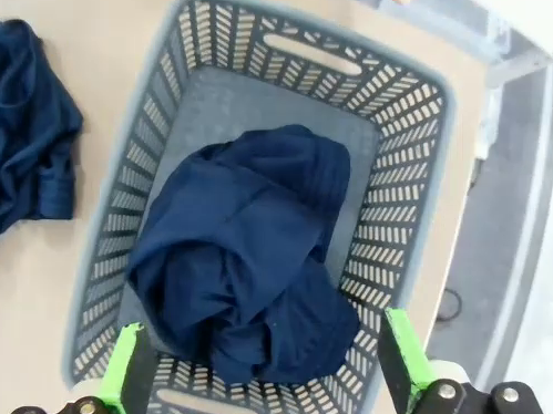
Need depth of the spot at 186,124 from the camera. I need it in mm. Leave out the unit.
371
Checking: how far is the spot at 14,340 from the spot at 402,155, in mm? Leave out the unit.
422
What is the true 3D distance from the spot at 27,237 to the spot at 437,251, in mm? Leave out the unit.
427
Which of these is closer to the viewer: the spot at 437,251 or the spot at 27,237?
spot at 27,237
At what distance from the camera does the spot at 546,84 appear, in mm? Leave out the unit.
1486
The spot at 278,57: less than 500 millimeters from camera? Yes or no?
Yes.
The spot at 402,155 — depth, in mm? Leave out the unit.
339
